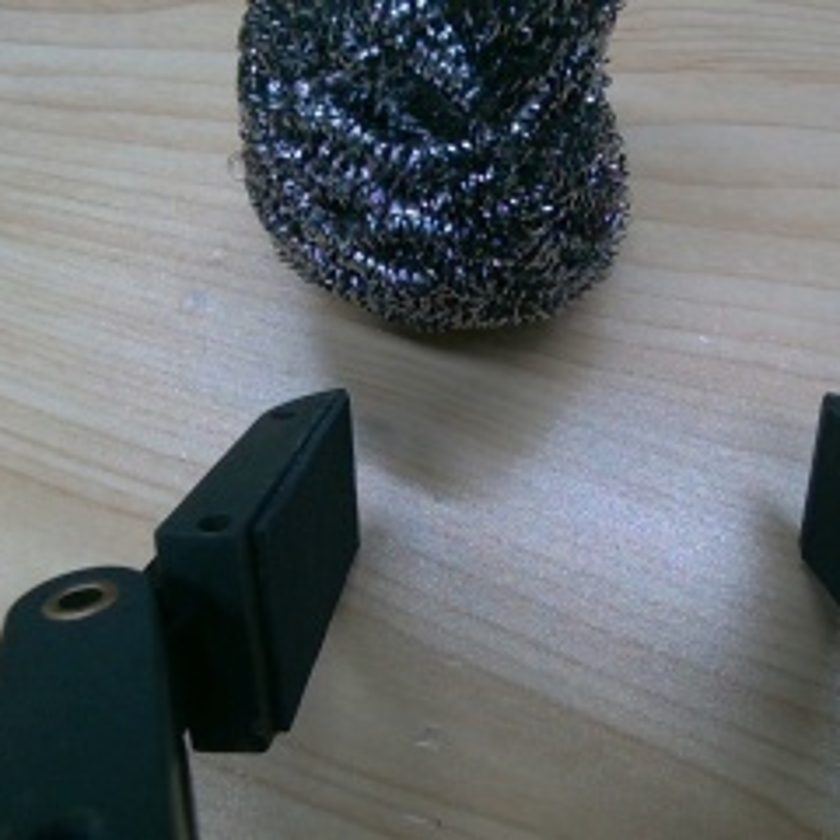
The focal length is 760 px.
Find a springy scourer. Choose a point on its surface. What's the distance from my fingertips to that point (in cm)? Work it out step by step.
Where the fingertips would meet: pixel (580, 464), depth ≈ 11.2 cm
Springy scourer: pixel (435, 148), depth ≈ 8.9 cm
Forward = object depth - fingertip depth = 8.9 - 11.2 = -2.3 cm
Right of the fingertips ≈ -1.9 cm
Down from the fingertips ≈ -3.8 cm
Total distance = √(forward² + right² + down²) = √((-2.3)² + (-1.9)² + (-3.8)²) = 4.8 cm
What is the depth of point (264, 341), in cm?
12.5
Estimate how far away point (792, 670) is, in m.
0.101
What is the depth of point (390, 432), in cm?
11.7
